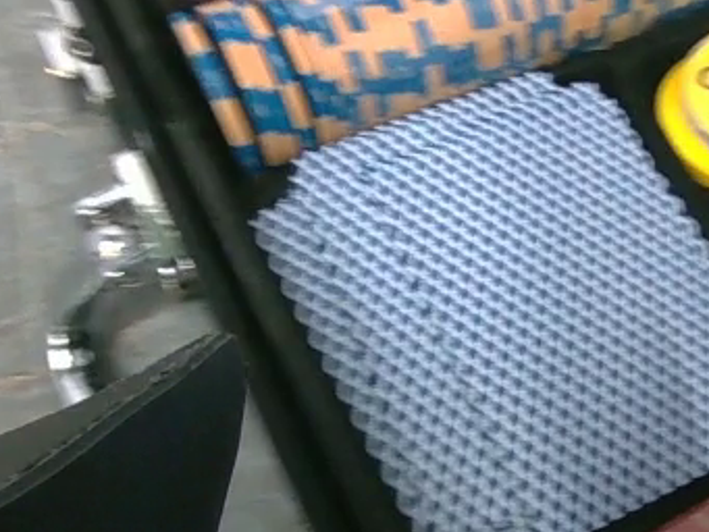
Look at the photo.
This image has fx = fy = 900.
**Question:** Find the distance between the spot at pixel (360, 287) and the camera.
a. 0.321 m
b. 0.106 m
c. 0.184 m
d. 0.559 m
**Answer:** c.

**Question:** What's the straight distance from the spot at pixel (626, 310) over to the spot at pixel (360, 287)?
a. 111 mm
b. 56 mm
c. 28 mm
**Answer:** b.

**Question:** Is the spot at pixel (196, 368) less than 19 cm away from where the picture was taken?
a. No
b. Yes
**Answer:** b.

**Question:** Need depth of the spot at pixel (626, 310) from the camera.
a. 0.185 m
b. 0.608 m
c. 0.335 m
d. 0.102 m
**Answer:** a.

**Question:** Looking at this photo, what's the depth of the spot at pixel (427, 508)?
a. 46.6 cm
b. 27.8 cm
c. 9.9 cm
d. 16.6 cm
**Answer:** d.

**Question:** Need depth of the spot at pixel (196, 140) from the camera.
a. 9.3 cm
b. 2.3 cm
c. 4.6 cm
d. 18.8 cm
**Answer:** d.

